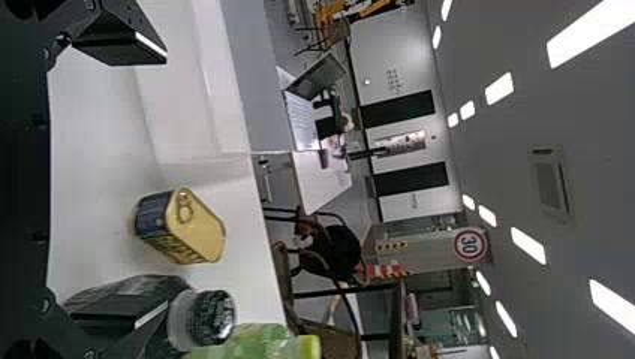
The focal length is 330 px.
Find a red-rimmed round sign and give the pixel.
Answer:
(471, 244)

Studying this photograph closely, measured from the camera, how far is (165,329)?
0.223 meters

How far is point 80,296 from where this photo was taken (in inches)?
9.68
